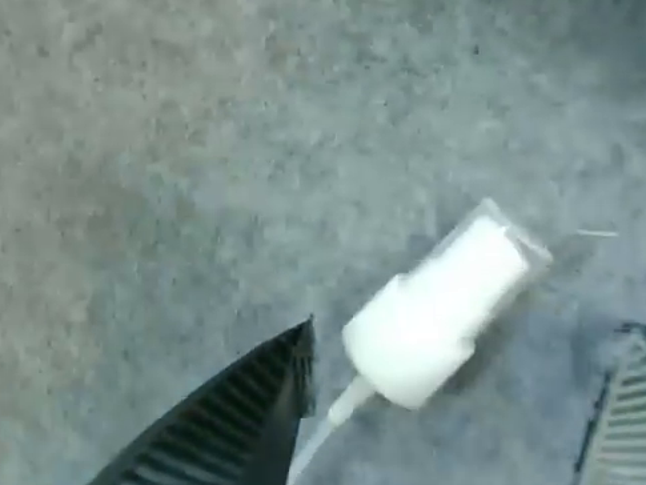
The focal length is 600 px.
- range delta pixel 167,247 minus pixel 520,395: 3.5 cm
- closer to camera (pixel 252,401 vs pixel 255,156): pixel 252,401
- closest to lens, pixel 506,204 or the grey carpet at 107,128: pixel 506,204
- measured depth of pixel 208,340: 16.2 cm
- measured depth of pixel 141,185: 16.5 cm
